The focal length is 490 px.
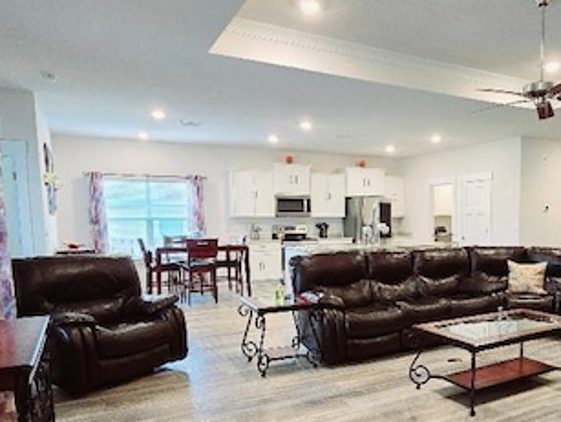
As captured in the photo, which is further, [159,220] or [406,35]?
[159,220]

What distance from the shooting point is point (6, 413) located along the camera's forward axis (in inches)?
126

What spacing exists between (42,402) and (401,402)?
2161 mm

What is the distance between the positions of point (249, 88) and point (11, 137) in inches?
114

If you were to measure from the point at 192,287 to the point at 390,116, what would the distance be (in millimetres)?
4344

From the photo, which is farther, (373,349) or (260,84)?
(260,84)

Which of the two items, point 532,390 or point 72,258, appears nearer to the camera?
point 532,390

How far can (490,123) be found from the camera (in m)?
6.90

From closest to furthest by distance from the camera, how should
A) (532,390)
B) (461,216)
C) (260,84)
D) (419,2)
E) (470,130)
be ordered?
(532,390) → (419,2) → (260,84) → (470,130) → (461,216)

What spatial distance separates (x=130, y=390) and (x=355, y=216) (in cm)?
707

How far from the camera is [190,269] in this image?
7837mm

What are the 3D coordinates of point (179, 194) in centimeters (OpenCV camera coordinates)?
(-175, -24, 1005)

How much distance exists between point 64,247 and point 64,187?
1.19 m

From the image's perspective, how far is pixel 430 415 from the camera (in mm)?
3013

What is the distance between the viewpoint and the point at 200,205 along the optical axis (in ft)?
32.4

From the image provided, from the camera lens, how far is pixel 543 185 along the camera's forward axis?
796 centimetres

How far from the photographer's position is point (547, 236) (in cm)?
805

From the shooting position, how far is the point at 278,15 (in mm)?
4521

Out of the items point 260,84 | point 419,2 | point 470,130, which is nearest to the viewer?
point 419,2

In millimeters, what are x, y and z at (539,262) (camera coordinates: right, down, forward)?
(3139, 601, 5325)

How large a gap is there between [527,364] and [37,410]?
10.9 feet

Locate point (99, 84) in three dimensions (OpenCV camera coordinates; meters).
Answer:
(-1.82, -1.30, 6.05)

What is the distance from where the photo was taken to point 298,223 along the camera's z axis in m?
10.7
